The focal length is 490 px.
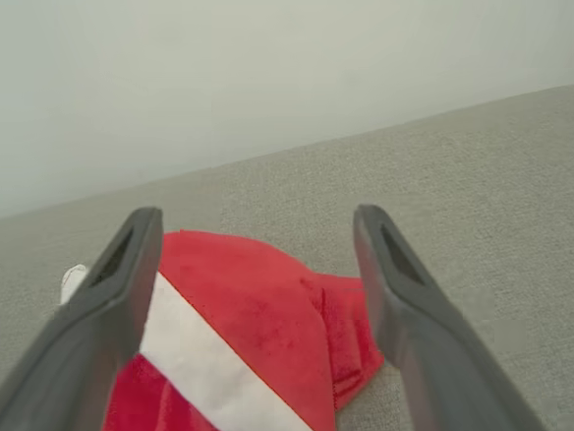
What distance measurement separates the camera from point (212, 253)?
23.8 cm

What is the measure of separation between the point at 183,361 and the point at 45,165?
499 mm

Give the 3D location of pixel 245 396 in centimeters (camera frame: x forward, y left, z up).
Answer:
(20.6, 1.8, -7.4)

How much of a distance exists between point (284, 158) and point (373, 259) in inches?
14.15

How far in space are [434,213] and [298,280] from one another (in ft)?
0.469

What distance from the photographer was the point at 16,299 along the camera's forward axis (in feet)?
1.146

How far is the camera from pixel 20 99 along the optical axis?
0.550 metres

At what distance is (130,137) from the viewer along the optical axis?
59.2 cm

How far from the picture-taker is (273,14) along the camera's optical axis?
1.693 ft

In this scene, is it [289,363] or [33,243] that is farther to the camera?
[33,243]

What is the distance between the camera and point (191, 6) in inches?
19.83

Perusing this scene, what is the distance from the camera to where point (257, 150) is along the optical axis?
617 millimetres

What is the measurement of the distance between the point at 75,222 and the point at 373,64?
37.2 cm

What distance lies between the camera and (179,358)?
0.675 feet

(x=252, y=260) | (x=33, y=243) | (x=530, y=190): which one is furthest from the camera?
(x=33, y=243)

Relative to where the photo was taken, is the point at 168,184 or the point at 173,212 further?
the point at 168,184

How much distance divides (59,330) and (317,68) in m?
0.525

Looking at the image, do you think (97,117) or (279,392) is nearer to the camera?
(279,392)

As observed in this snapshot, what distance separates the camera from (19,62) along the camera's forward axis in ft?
1.719

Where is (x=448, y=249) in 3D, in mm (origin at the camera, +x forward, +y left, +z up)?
(309, -101, -21)

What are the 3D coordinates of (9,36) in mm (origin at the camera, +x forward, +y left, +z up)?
(506, 311, 199)

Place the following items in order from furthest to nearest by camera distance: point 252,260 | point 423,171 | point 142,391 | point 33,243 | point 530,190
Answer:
point 33,243 → point 423,171 → point 530,190 → point 252,260 → point 142,391

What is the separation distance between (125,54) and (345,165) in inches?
11.73
